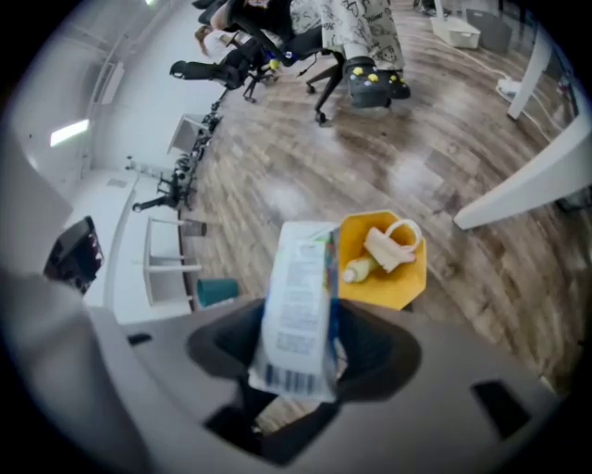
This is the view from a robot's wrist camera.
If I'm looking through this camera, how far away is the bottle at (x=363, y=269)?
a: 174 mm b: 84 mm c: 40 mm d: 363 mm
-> d
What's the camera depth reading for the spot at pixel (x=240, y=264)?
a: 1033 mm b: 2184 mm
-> a
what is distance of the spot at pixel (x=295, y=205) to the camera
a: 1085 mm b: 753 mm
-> b
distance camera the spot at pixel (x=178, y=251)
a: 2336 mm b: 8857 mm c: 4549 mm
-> a
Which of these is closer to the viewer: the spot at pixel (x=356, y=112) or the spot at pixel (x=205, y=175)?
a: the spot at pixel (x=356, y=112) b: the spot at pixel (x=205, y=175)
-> a
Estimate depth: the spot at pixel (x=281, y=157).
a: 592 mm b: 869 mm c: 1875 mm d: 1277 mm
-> b
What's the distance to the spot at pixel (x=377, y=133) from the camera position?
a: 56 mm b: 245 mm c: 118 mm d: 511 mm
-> d
